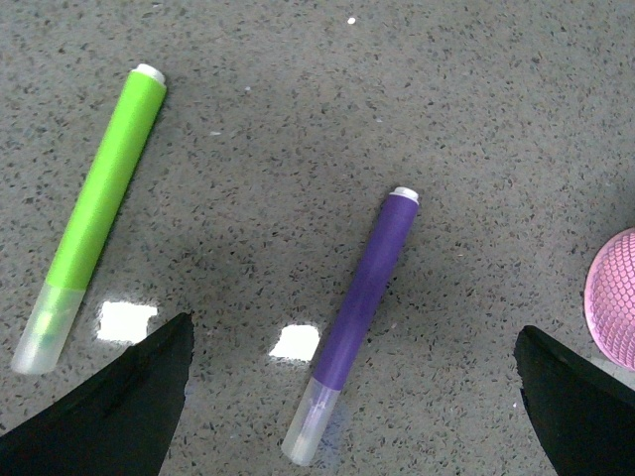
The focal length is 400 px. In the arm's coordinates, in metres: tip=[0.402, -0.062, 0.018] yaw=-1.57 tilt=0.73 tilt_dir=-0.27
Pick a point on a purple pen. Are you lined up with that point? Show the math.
Purple pen: pixel (354, 317)
Where the gripper would land if it went straight down: (293, 319)
Offset right in the picture ≈ 0.026 m
Offset up in the picture ≈ 0.001 m
Picture right, in the arm's axes = (cos(yaw), sin(yaw)) = (cos(-1.57), sin(-1.57)) = (0.001, -1.000)
Picture up, in the arm's axes = (-sin(yaw), cos(yaw)) = (1.000, 0.001)
Move = offset right · picture right + offset up · picture up = 0.026 · (0.001, -1.000) + 0.001 · (1.000, 0.001) = (0.001, -0.026) m
New position = tip + move = (0.402, -0.062) + (0.001, -0.026) = (0.403, -0.088) m
Length of the move = √(0.001² + (-0.026)²) = 0.026 m
Lined up (within 0.02 m)? 0.026 ≥ 0.02, so no
